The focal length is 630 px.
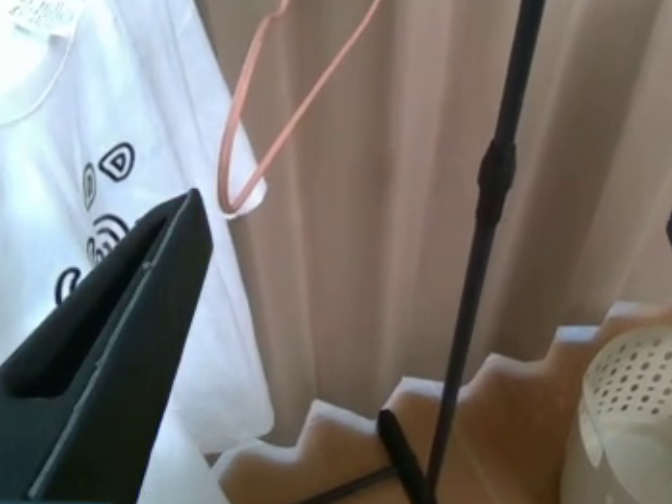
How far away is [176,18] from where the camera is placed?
0.575 meters

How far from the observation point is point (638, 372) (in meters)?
1.160

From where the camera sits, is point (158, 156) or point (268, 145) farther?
point (268, 145)

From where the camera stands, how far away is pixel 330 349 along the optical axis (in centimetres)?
118.4

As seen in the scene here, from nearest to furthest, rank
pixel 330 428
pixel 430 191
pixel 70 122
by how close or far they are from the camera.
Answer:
pixel 70 122 < pixel 430 191 < pixel 330 428

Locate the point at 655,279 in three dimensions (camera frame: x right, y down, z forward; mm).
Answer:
(748, 66, 1415)

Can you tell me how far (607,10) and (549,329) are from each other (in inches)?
28.17

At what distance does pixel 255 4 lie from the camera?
2.116 feet

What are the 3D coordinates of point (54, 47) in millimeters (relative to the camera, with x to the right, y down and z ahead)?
(-191, -140, 442)

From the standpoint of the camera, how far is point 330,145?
0.824 meters

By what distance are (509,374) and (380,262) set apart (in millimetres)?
610

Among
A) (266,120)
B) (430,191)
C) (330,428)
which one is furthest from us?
(330,428)

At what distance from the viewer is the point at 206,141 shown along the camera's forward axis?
65.5 cm

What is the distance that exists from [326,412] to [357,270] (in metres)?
0.478

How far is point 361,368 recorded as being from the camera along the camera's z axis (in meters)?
1.200

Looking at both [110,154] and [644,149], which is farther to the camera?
[644,149]

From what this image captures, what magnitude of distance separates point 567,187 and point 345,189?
1.320 feet

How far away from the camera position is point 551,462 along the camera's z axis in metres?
1.265

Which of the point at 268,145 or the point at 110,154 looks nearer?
the point at 110,154

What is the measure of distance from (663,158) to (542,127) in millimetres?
316

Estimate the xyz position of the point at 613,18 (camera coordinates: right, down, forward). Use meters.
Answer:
(0.368, -0.313, 0.798)

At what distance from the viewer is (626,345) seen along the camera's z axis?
1.098 metres

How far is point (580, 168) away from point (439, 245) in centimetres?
26.4
